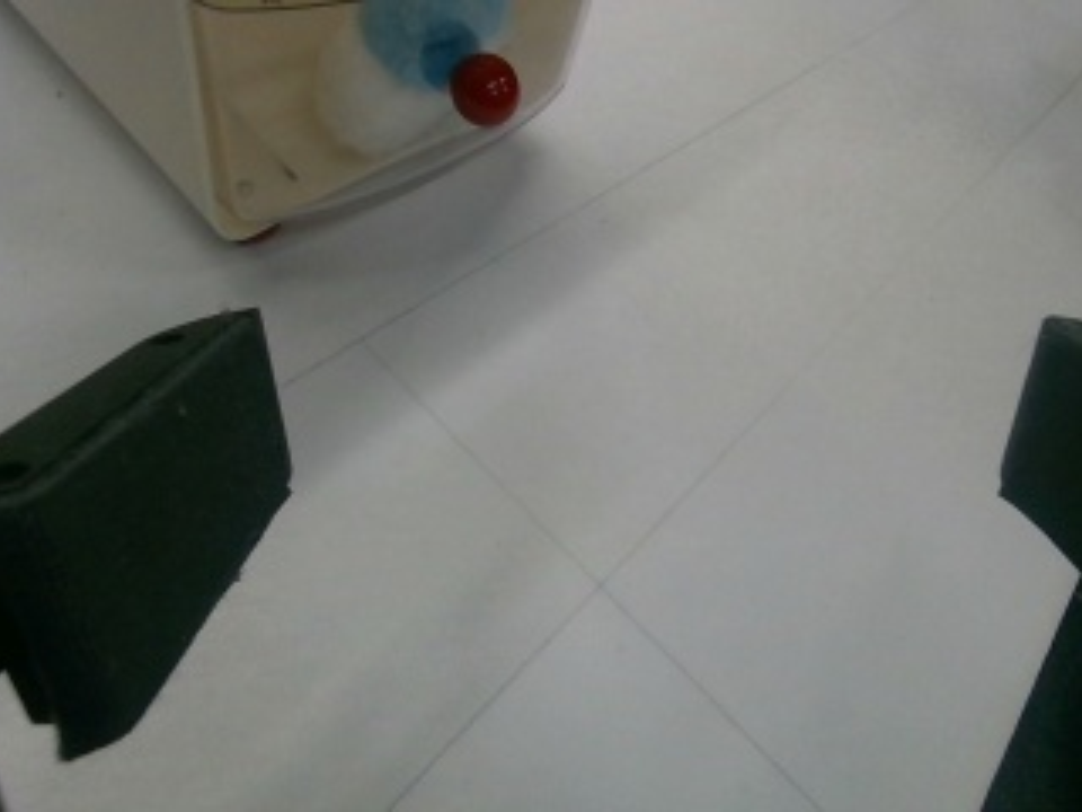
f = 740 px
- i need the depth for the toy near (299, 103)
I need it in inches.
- Roughly 6.7 in.
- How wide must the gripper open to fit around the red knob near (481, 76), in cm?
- Probably around 1.7 cm.
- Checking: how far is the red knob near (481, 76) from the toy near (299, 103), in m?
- 0.043 m
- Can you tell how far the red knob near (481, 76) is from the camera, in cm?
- That's 17.8 cm.
